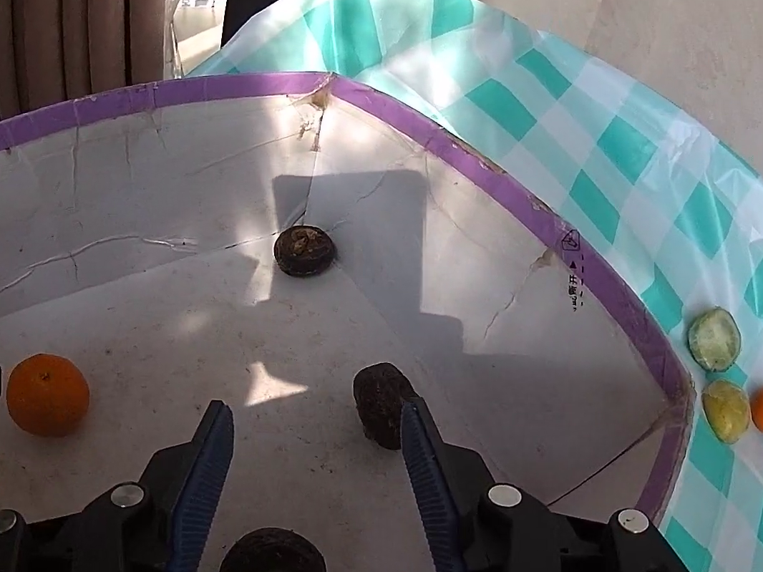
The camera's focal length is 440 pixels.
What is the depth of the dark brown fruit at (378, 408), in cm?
20.8
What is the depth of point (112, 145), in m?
0.204
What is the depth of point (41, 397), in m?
0.167
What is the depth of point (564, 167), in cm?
32.2
